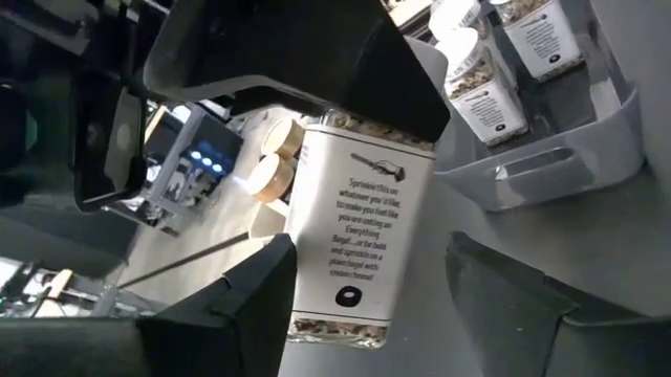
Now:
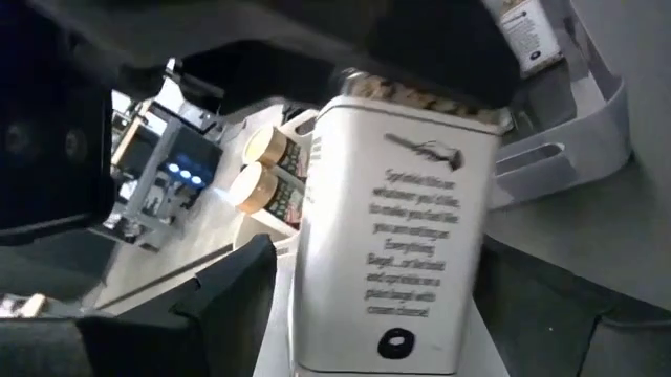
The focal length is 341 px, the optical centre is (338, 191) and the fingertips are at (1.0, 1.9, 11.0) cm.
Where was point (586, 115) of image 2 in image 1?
[601, 120]
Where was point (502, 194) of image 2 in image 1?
[513, 195]
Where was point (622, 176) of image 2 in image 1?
[635, 182]
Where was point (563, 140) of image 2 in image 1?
[579, 143]
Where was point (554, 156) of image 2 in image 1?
[568, 159]
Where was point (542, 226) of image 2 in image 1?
[553, 228]
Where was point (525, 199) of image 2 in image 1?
[538, 201]
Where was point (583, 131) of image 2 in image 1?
[599, 135]
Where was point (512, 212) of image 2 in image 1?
[522, 213]
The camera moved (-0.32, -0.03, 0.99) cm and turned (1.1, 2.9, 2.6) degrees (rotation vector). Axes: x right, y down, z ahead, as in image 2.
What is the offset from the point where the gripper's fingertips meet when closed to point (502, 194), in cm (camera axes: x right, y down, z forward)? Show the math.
In image 1: (513, 195)
Lens distortion: small
With the camera's turn undone = (513, 195) rotated by (-1.1, -2.9, -2.6) degrees = (492, 194)
Disparity in x = 492 - 502 = -10 px
Pixels from centre = 492 - 338 = 154 px
Depth = (focal length * move right - pixels from centre * move ahead) / disparity = (341 * (-0.32) - 154 * 0.99) / (-10) = (-109.12 - 152.46) / (-10) = -261.58 / (-10) = 26.2 cm
Right of the camera ≈ 12.7 cm
Down from the camera ≈ 0.2 cm
Offset = (right, down, depth) - fingertips = (12.7, 0.2, 26.2) - (1.0, 1.9, 11.0) = (11.7, -1.7, 15.2) cm
Between the fingers? no
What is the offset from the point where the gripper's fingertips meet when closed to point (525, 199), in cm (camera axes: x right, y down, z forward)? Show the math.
In image 1: (538, 201)
Lens distortion: small
With the camera's turn undone = (538, 201) rotated by (-1.1, -2.9, -2.6) degrees = (516, 199)
Disparity in x = 516 - 525 = -9 px, too small to triangulate
Depth by eye ≈ 27.3 cm
Right of the camera = (x - centre x) * depth / focal length = (525 - 338) * 27.3 / 341 = 15.0 cm
Down from the camera = (y - centre y) * depth / focal length = (199 - 191) * 27.3 / 341 = 0.6 cm
Offset = (right, down, depth) - fingertips = (15.0, 0.6, 27.3) - (1.0, 1.9, 11.0) = (14.0, -1.3, 16.3) cm
Between the fingers? no
